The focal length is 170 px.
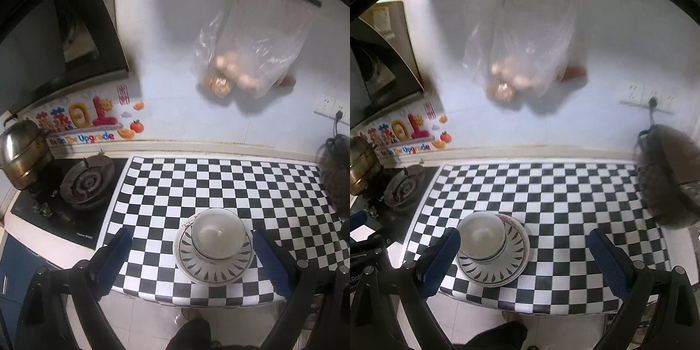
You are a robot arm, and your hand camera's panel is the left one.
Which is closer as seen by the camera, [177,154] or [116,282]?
[116,282]

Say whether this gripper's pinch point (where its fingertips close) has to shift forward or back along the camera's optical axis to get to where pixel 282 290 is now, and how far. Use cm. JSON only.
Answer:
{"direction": "back", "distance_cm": 6.9}

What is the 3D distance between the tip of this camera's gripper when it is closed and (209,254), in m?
0.207

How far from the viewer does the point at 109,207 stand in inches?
20.53

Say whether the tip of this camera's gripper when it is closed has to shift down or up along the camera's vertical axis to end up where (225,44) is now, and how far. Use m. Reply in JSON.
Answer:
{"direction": "up", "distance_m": 0.403}

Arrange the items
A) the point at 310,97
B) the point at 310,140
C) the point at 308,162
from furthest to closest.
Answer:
the point at 308,162, the point at 310,140, the point at 310,97

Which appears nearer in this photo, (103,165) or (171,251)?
(171,251)

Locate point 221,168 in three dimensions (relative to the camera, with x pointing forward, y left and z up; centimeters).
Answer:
(61.1, -17.4, 2.4)

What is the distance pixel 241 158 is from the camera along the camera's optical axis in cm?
64.2

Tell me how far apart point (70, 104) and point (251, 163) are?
2.768 ft

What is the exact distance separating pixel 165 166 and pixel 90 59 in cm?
49.0

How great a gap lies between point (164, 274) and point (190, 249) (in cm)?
9.6

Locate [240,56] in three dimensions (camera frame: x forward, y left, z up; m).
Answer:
(0.342, -0.168, 0.330)

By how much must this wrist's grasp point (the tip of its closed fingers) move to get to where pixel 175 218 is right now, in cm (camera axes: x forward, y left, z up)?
(36.0, 1.4, -9.0)

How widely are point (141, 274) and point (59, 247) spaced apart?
32.2 cm

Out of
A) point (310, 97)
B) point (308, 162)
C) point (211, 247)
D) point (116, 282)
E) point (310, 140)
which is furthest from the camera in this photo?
point (308, 162)

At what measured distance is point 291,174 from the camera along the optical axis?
1.836 ft

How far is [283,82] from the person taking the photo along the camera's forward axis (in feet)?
1.211

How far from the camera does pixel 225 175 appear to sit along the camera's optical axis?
58.8 centimetres

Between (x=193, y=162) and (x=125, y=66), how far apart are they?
1.422 feet

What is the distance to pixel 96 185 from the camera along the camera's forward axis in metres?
0.575

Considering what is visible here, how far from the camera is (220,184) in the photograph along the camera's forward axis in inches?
22.10

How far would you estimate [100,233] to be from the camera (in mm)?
458

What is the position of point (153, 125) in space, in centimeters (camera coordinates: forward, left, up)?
(64.9, 8.9, 20.0)

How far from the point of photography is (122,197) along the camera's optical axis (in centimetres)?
55.4

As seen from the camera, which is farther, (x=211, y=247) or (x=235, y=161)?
(x=235, y=161)

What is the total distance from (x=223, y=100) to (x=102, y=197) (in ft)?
1.799
